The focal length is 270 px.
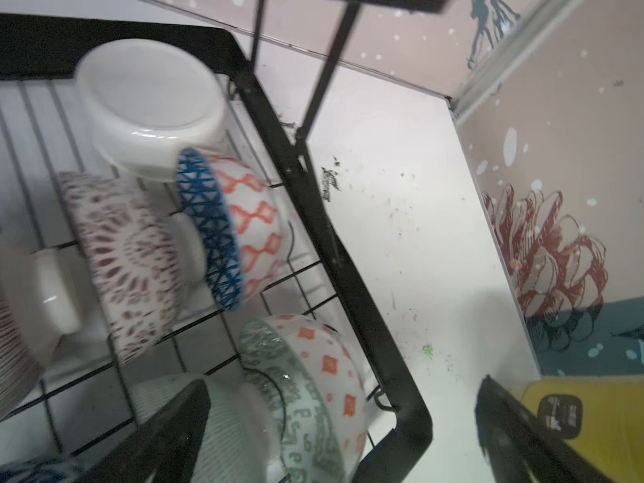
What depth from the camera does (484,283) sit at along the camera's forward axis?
1.259ft

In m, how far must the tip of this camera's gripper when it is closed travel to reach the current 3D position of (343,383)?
0.062

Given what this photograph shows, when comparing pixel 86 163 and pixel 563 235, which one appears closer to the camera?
pixel 86 163

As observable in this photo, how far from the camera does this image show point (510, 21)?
1.438ft

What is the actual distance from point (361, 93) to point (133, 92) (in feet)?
1.083

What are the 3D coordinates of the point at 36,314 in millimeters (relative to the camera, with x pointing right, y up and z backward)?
(-125, -30, -131)

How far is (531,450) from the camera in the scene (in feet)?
0.211

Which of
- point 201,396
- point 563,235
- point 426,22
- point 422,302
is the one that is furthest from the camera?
point 426,22

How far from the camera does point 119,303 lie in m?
0.145

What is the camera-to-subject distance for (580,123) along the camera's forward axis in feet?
1.220

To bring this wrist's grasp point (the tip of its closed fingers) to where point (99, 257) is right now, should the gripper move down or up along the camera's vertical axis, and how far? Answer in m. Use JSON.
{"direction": "up", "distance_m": 0.042}

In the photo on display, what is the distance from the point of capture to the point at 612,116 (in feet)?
1.104

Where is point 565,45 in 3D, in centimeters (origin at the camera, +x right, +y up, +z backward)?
(38.4, 29.0, -39.3)

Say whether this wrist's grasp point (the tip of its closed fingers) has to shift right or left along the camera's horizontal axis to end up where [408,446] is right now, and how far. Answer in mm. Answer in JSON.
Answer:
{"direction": "right", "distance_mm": 67}

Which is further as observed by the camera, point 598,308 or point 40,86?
point 598,308

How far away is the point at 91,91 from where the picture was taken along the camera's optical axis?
0.209 meters

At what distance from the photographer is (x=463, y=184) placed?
0.452 m

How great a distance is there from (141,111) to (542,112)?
55.8 cm

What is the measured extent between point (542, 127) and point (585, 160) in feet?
0.294

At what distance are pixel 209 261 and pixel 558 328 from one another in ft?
1.665

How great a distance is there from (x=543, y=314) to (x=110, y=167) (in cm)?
60.6

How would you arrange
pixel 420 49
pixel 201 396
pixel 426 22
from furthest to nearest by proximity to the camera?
pixel 420 49, pixel 426 22, pixel 201 396

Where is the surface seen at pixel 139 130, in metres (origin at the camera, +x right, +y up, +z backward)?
(-0.133, 0.077, -0.212)

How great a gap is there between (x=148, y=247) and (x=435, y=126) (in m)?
0.489

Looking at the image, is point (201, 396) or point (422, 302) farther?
point (422, 302)

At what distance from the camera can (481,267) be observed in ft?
1.291

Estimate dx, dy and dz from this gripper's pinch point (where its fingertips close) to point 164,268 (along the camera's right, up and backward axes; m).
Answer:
(-0.094, 0.035, -0.066)
